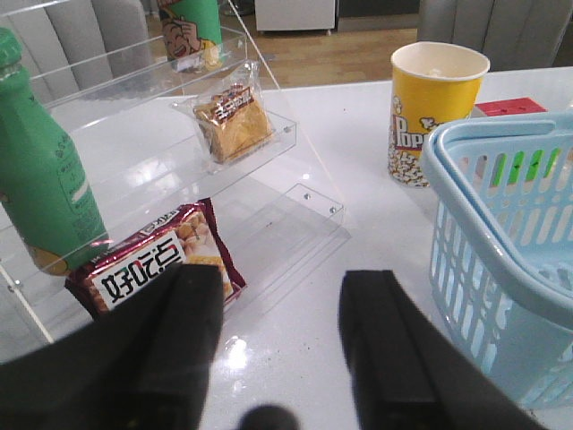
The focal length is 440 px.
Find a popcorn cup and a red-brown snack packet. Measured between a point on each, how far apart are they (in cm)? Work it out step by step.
Popcorn cup: at (431, 105), depth ≈ 55.0 cm
Red-brown snack packet: at (183, 236), depth ≈ 41.0 cm
Gap across the image ≈ 31.4 cm
Depth gap = 55.0 − 41.0 = 14.0 cm
Straight-line distance = √(gap across the image² + depth gap²) = √(31.4² + 14.0²) = 34.4 cm
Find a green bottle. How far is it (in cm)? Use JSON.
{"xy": [47, 197], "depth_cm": 34.1}
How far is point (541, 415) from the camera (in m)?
0.39
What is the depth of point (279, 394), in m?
0.41
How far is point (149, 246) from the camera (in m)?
0.39
